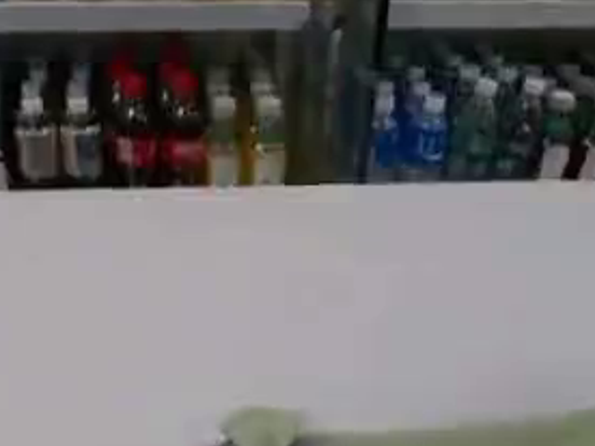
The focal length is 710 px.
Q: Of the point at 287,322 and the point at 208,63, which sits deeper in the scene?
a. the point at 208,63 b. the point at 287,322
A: a
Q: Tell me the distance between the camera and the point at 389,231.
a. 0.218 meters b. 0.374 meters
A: b
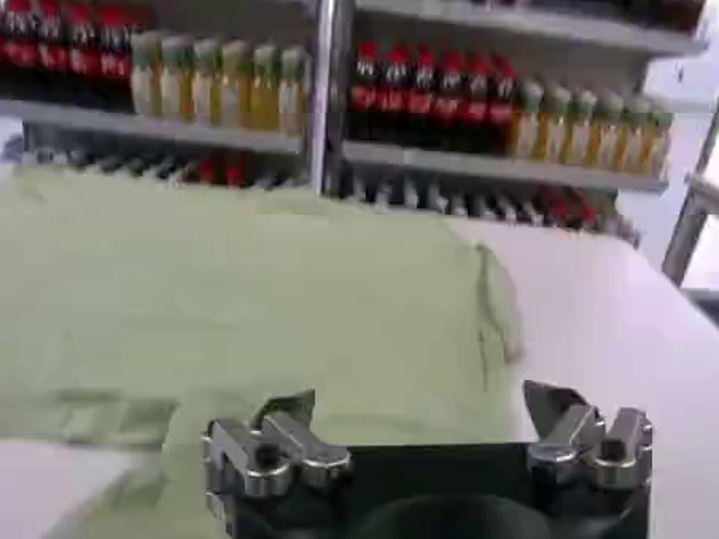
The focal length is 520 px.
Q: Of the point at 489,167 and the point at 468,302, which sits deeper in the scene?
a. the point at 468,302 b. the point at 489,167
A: b
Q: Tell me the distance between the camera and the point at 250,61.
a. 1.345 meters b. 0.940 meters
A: a
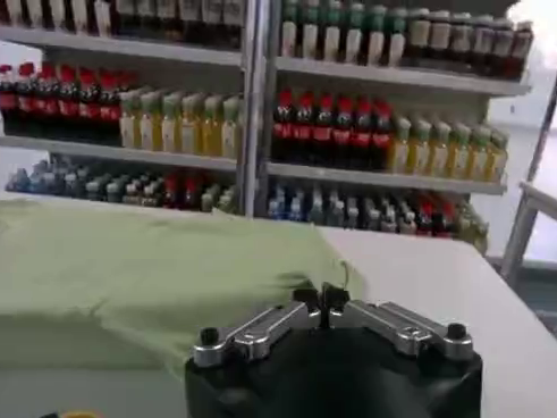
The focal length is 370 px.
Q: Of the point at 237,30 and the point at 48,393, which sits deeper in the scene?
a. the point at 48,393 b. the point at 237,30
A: b
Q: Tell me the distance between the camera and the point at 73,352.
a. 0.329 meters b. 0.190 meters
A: a
